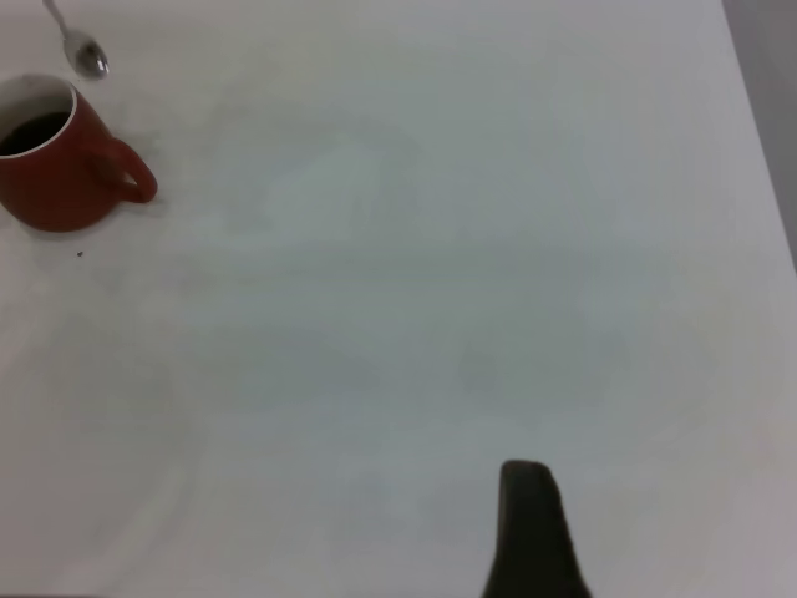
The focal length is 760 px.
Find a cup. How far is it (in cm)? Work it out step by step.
Position in the image: (67, 171)
Opposite edges: (78, 91), (78, 228)
Apparent size = 228 - 91 = 137 px
Physical size ≈ 10.3 cm
Depth = focal length × physical size / apparent size = 760 × 10.3 / 137 = 57.1 cm
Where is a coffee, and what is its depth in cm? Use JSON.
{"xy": [40, 130], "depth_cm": 56.4}
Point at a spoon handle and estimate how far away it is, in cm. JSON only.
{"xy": [62, 24], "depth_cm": 68.7}
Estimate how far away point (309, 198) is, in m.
0.588
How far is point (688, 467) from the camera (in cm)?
47.7
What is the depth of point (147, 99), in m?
0.643
